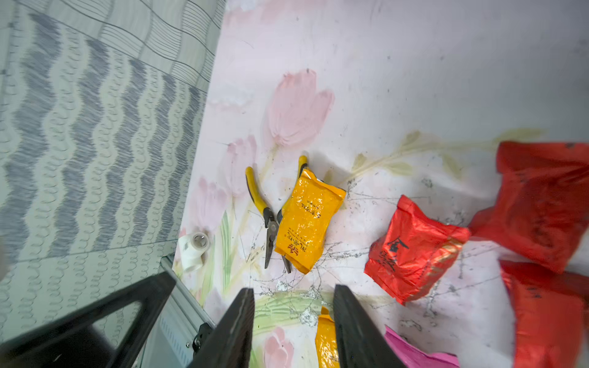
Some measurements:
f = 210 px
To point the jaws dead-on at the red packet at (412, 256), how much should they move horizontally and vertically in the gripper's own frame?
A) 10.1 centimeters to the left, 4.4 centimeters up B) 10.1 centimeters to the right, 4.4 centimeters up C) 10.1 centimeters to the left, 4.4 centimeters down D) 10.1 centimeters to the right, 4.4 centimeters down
D) 10.1 centimeters to the right, 4.4 centimeters down
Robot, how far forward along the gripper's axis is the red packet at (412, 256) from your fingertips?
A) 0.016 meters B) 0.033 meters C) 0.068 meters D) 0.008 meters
C) 0.068 meters
